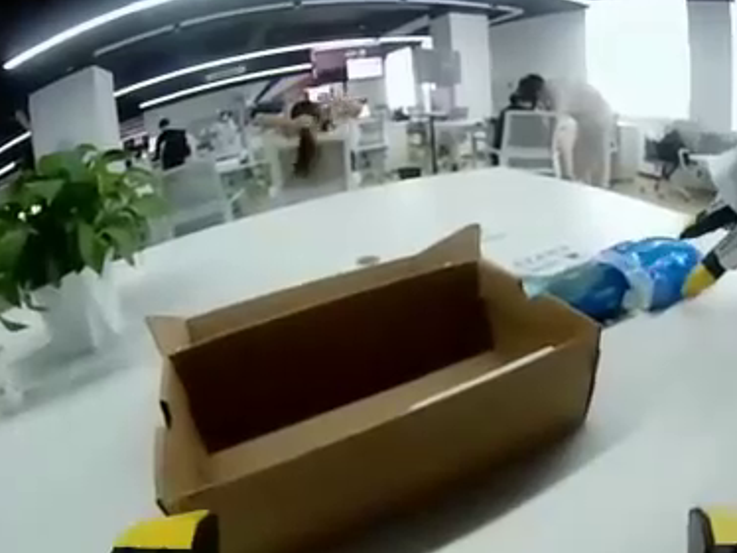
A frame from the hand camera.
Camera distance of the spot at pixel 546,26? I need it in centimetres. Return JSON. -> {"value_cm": 519.8}
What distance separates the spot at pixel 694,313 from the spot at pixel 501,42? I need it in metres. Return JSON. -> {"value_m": 7.181}
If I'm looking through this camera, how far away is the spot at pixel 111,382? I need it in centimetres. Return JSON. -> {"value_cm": 45.1}
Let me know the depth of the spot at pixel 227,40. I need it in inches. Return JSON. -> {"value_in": 206.6}
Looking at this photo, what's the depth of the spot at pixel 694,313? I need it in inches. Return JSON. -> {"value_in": 15.0}
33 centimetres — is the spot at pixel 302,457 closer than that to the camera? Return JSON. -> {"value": true}
